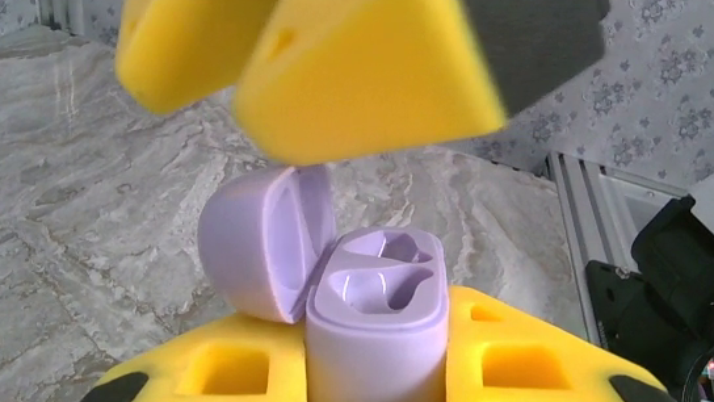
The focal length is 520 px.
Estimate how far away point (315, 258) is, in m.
0.077
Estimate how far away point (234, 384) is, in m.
0.068
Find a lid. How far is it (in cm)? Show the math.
Location: (267, 226)
Edge pixels: (267, 168), (267, 319)
Size in the image = 319 - 168 = 151 px
Real size ≈ 2.0 cm
Distance = focal length * real size / size in the image = 520 * 2.0 / 151 = 6.9 cm
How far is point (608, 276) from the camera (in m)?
0.499
